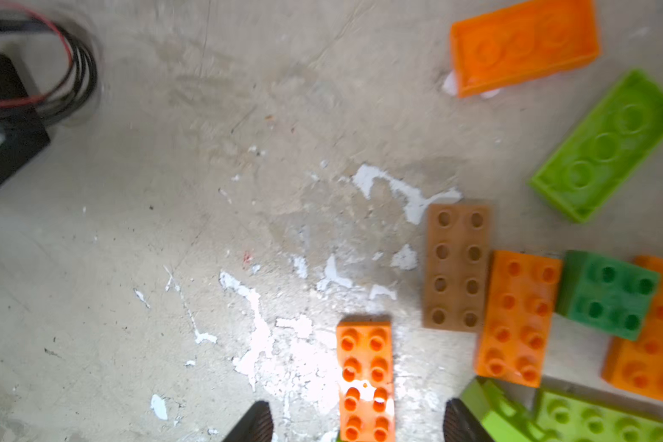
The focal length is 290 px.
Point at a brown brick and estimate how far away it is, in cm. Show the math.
Location: (456, 267)
Edges: (425, 265), (489, 266)
Span in pixels = sqrt((489 - 425)^2 + (266 - 265)^2) = 64 px
True span ≈ 3.3 cm
Depth = focal length * true span / span in pixels = 290 * 3.3 / 64 = 15.0 cm
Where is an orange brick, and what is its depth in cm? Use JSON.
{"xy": [365, 381], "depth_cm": 16.4}
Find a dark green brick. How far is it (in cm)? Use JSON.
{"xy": [609, 292], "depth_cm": 13.3}
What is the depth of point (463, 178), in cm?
15.9
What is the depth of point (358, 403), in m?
0.161
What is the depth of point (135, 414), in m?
0.200
